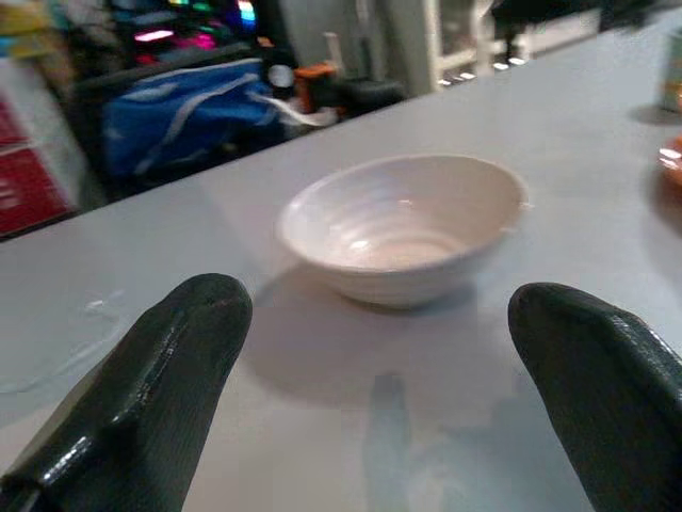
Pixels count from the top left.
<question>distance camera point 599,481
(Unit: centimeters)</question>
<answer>about 7.2 cm</answer>
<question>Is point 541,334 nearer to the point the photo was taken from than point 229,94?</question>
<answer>yes</answer>
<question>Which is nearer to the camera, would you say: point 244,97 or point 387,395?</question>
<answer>point 387,395</answer>
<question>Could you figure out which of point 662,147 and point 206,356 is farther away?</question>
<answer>point 662,147</answer>
